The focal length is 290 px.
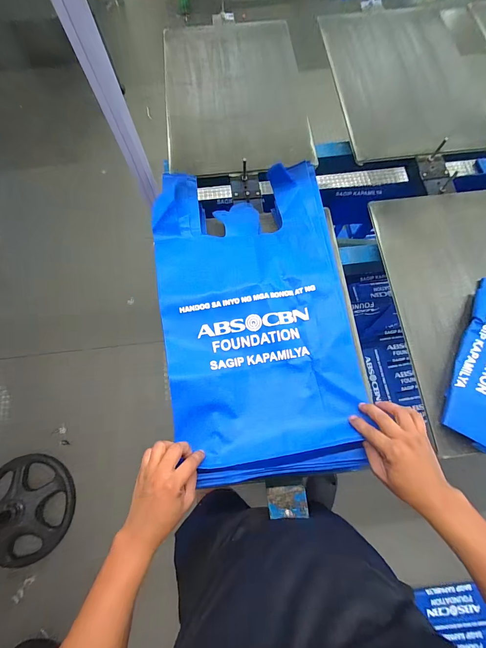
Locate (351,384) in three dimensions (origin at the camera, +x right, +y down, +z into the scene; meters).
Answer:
(0.183, 0.103, 0.486)

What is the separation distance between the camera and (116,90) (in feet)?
1.624

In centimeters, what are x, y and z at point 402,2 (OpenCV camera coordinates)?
(52.3, -105.4, 94.2)

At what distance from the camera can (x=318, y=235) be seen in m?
0.569

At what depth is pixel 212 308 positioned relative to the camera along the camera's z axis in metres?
0.526

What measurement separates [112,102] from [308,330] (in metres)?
0.522

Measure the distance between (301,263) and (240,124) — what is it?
501 millimetres

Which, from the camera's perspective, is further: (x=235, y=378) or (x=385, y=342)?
(x=385, y=342)

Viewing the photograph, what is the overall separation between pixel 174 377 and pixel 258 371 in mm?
148

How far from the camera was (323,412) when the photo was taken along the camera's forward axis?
0.483 meters

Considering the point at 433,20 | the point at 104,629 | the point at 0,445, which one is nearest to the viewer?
the point at 104,629

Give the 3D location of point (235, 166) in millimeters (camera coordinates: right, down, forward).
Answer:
(-19, -421, 771)

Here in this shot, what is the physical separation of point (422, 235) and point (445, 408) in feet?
1.294

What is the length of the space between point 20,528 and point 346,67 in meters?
2.042

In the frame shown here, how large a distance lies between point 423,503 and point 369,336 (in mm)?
1080

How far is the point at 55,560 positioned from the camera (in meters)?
1.206

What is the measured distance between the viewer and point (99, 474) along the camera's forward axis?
138.3 cm

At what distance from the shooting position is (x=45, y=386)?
1822 millimetres

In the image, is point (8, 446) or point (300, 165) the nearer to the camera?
point (300, 165)

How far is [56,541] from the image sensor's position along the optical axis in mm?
1213

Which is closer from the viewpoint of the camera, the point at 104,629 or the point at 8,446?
the point at 104,629

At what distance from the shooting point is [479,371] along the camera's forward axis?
57.0 centimetres

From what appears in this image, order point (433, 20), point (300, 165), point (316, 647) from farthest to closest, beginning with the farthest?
point (433, 20), point (300, 165), point (316, 647)
